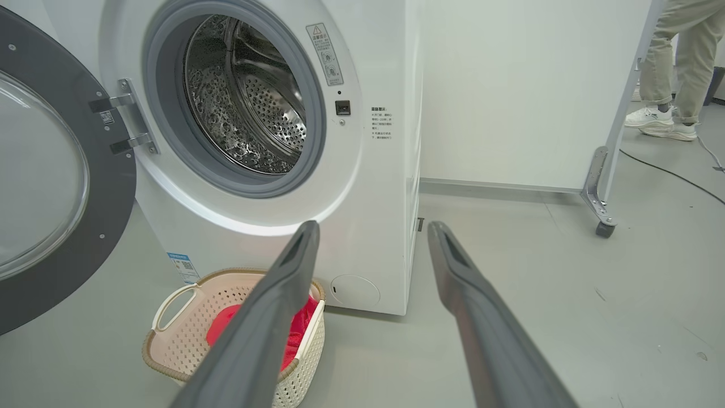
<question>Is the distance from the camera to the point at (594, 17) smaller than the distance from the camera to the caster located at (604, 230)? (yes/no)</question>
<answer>yes</answer>
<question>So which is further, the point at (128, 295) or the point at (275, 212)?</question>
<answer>the point at (128, 295)</answer>
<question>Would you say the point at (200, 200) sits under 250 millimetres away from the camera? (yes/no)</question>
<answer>no</answer>
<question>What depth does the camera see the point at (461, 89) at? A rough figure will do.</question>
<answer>around 835 millimetres</answer>
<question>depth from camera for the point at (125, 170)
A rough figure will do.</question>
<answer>around 462 millimetres</answer>
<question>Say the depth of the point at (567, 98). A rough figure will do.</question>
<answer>around 773 millimetres</answer>
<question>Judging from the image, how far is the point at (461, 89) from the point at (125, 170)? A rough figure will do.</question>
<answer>around 843 millimetres</answer>
